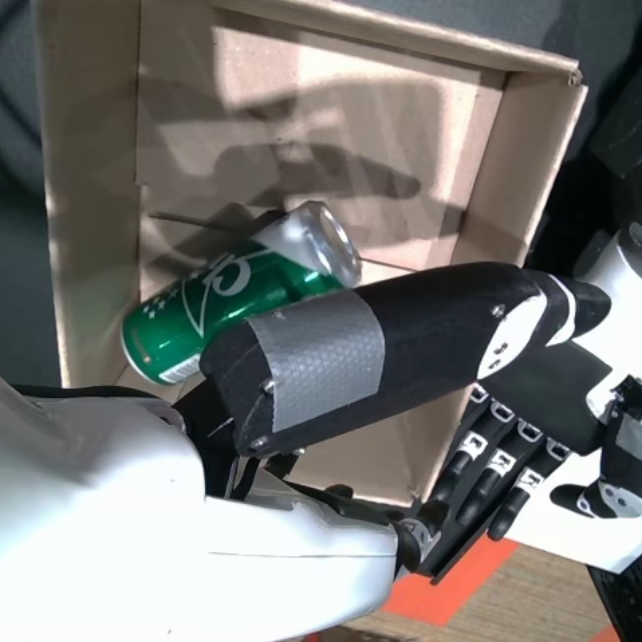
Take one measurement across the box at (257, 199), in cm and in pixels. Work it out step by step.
Physical span: about 19.6 cm
Endpoints: (47, 199), (544, 199)
Apparent span = 544 - 47 = 497 px
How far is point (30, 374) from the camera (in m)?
0.363
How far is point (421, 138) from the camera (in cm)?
27.5
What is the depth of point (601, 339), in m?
0.225
